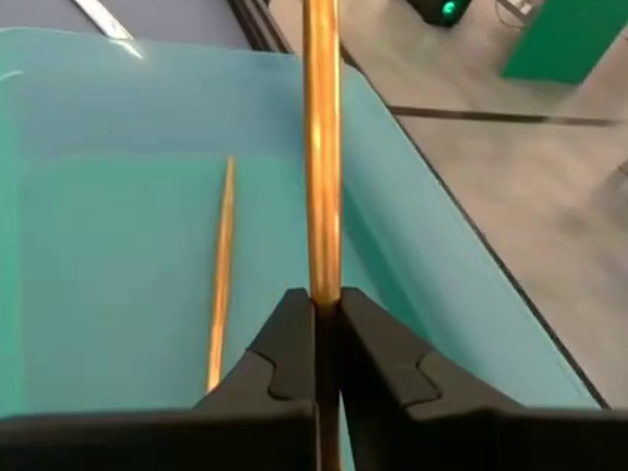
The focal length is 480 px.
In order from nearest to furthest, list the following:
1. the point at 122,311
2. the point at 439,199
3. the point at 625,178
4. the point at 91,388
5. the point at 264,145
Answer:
1. the point at 91,388
2. the point at 122,311
3. the point at 439,199
4. the point at 264,145
5. the point at 625,178

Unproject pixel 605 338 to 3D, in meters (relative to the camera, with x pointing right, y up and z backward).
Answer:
(0.937, -0.334, -1.631)

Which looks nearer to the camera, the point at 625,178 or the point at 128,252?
the point at 128,252

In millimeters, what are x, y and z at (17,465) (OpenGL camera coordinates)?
(-22, -17, -34)

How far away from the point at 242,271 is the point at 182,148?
8.3 centimetres

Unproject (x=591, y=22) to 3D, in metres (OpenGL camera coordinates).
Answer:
(1.542, 1.188, -2.809)

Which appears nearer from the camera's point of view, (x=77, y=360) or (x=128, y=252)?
(x=77, y=360)

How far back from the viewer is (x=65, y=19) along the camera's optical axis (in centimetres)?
31.8

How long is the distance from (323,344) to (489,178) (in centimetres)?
206.8

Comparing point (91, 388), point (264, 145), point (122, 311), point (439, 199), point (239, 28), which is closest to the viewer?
point (91, 388)

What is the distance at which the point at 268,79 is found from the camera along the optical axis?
0.257m

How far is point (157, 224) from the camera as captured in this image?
0.233 m

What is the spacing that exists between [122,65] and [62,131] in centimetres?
4.5

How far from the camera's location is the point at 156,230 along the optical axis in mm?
231

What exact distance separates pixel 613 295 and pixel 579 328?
294 mm

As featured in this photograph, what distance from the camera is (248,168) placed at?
0.920 feet

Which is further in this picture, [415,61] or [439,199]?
[415,61]

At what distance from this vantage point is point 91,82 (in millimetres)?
212

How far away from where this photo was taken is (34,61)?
0.192 metres

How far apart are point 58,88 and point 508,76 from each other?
3.046 meters

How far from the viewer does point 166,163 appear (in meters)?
0.260

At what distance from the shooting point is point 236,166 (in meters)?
0.277

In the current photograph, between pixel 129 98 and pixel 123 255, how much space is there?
0.078 meters
